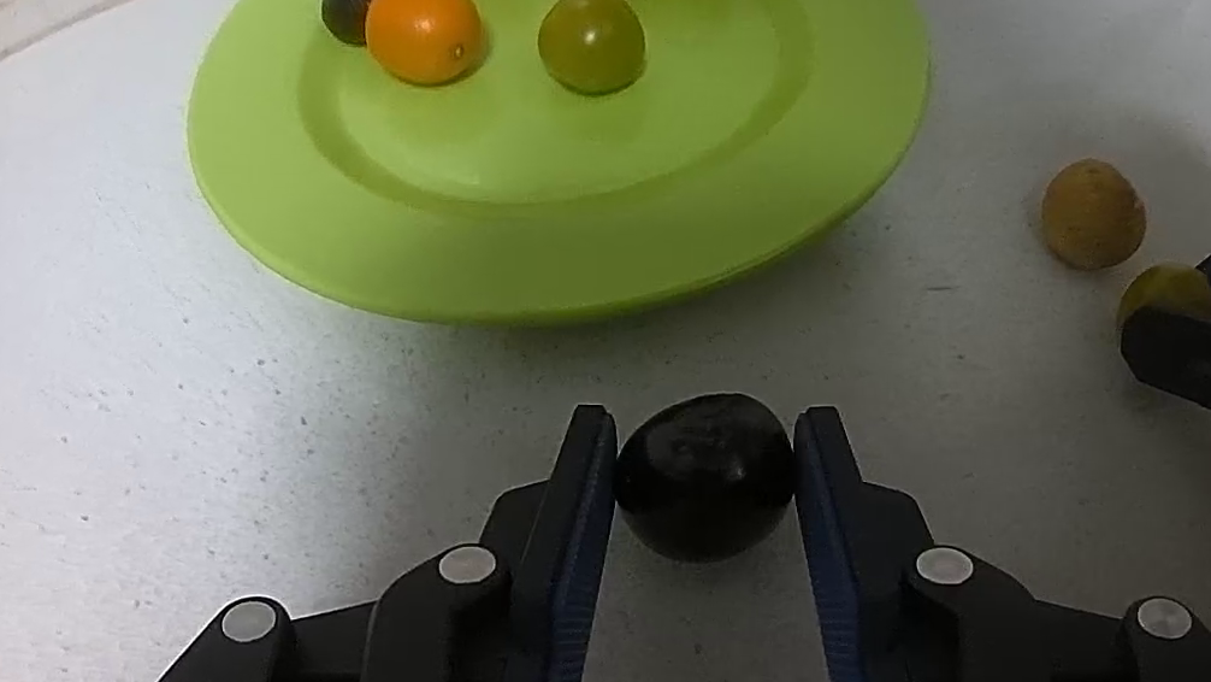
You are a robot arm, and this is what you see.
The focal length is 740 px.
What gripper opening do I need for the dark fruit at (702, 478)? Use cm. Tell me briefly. 2.9 cm wide.
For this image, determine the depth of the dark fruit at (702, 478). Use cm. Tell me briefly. Looks like 10.7 cm.
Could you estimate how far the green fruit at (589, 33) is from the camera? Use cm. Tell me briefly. I'd say 18.8 cm.
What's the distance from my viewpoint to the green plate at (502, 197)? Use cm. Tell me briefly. Estimated at 17.5 cm.
